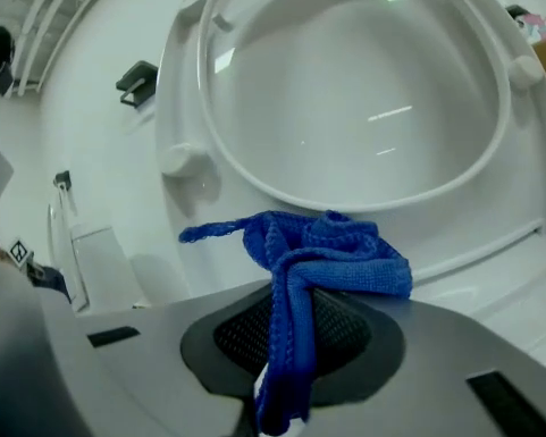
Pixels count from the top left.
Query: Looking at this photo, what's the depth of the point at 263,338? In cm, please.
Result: 9.0 centimeters
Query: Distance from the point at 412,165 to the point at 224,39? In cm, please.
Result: 29.2 centimeters
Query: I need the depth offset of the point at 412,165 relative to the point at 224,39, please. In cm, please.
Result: -3.9 centimeters
